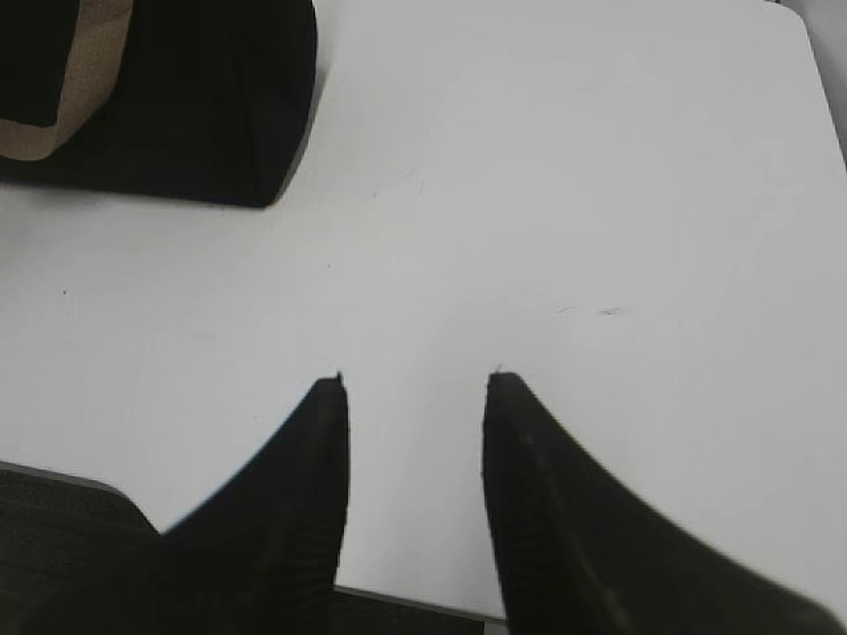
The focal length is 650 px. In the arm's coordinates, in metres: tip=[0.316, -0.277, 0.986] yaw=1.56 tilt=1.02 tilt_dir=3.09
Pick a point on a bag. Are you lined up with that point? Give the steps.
Bag: at (200, 99)
Going straight down, the gripper lands at: (388, 608)
Gap right in the picture ≈ -0.108 m
Gap up in the picture ≈ 0.243 m
Picture right, in the arm's axes = (cos(yaw), sin(yaw)) = (cos(1.56), sin(1.56)) = (0.011, 1.000)
Picture up, in the arm's axes = (-sin(yaw), cos(yaw)) = (-1.000, 0.011)
Move = gap right × picture right + gap up × picture up = -0.108 × (0.011, 1.000) + 0.243 × (-1.000, 0.011) = (-0.244, -0.105) m
Target = tip + move = (0.316, -0.277) + (-0.244, -0.105) = (0.072, -0.382) m
Distance to move = √((-0.244)² + (-0.105)²) = 0.266 m
Lined up (within 0.02 m)? 0.266 ≥ 0.02, so no
